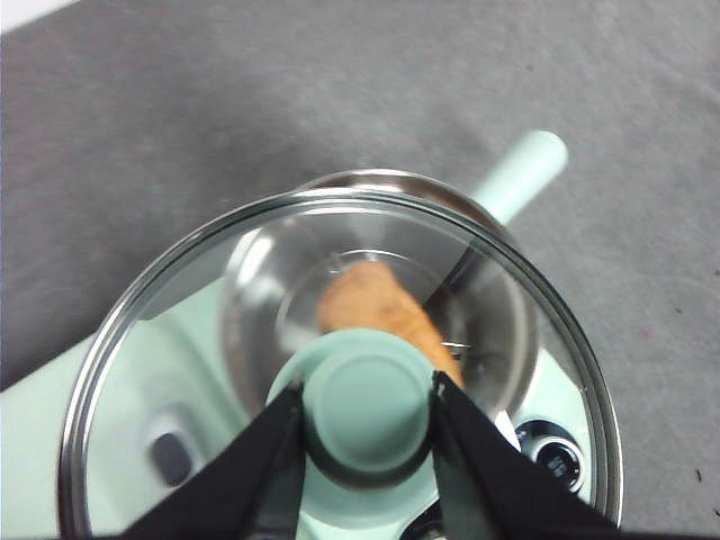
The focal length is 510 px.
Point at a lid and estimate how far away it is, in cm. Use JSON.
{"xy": [331, 287], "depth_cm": 17.9}
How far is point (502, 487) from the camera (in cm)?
7.6
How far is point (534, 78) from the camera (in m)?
0.471
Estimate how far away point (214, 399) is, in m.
0.201
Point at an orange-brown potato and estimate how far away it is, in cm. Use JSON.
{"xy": [366, 297], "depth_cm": 18.1}
